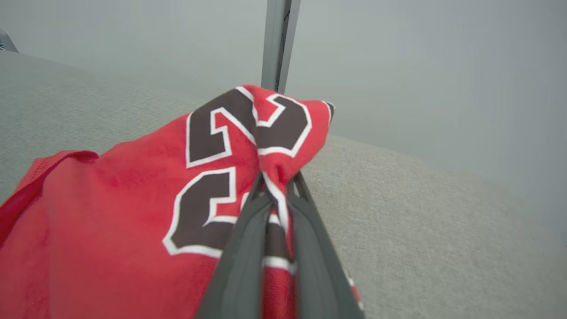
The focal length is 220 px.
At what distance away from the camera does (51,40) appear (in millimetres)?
635

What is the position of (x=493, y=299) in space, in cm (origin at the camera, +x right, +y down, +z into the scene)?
(16.4, 11.2, 15.7)

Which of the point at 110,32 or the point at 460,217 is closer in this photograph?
the point at 460,217

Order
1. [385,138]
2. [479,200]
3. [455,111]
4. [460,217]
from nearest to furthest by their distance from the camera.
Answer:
[460,217] < [479,200] < [455,111] < [385,138]

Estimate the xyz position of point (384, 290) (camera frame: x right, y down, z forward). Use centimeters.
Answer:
(7.2, 9.4, 14.9)

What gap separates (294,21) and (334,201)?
0.402m

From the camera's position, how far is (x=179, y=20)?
49.6cm

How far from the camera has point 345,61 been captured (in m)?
0.464

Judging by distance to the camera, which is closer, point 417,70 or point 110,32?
point 417,70

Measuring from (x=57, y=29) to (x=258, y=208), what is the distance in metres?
0.927

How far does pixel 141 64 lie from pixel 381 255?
0.729 meters

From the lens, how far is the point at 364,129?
0.555m

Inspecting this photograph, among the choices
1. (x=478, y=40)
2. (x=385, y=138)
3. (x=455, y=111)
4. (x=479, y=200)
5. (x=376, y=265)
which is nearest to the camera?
(x=376, y=265)

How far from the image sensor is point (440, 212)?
0.214 meters

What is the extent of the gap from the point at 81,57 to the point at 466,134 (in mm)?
1096

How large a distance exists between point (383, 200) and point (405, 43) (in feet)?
1.171

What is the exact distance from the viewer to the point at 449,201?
0.229m

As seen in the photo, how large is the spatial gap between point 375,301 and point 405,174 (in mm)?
154

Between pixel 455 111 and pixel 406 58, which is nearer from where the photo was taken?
pixel 406 58

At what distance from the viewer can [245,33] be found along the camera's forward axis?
0.479m

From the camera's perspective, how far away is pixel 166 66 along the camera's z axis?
588mm

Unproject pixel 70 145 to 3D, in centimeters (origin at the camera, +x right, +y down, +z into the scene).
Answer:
(-19.7, -1.1, 19.5)

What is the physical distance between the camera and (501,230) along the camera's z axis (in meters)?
0.212
